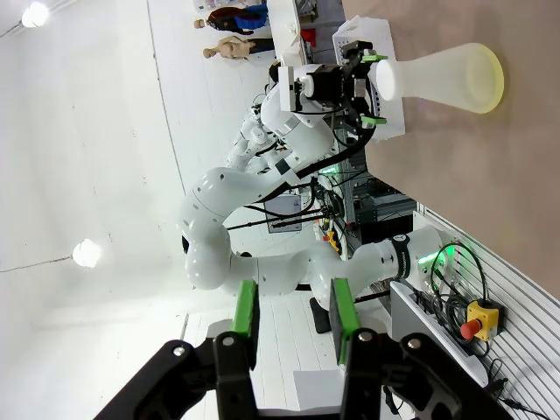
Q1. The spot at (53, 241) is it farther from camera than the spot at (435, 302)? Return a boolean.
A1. True

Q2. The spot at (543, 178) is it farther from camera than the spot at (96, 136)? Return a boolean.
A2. False

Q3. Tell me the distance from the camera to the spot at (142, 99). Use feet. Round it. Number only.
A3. 13

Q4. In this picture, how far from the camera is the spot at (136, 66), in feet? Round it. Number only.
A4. 12

